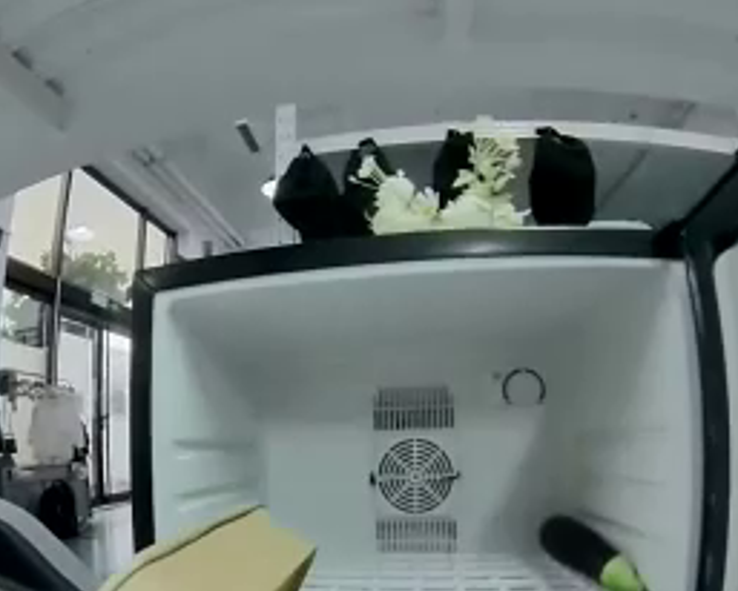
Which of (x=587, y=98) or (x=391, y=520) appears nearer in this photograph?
(x=391, y=520)

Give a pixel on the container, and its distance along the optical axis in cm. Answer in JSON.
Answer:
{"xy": [208, 583], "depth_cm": 12.9}

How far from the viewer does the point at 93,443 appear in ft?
12.88

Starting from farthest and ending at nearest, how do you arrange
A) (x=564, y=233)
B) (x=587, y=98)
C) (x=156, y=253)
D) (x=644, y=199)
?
(x=156, y=253), (x=587, y=98), (x=644, y=199), (x=564, y=233)

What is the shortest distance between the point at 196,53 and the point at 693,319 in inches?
87.53

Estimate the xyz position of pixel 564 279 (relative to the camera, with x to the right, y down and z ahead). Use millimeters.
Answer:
(136, -15, 303)

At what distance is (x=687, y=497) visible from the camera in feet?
0.76

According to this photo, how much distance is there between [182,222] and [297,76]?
16.203ft

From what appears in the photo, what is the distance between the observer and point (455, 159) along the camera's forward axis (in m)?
1.00

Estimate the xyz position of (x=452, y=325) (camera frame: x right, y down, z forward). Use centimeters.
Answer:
(7.6, 2.6, 40.0)

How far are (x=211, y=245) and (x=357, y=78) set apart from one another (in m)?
5.51

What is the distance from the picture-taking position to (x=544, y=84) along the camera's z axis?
6.298 ft

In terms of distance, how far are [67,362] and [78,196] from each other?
193.2 cm

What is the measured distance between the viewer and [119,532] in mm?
2785

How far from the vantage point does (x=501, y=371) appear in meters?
0.47

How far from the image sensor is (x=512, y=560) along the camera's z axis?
0.36 m

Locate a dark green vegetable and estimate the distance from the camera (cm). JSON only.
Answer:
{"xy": [587, 552], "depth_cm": 30.8}

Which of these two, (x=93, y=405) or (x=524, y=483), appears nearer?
(x=524, y=483)

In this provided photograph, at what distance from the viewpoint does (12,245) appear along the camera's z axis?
3400 millimetres
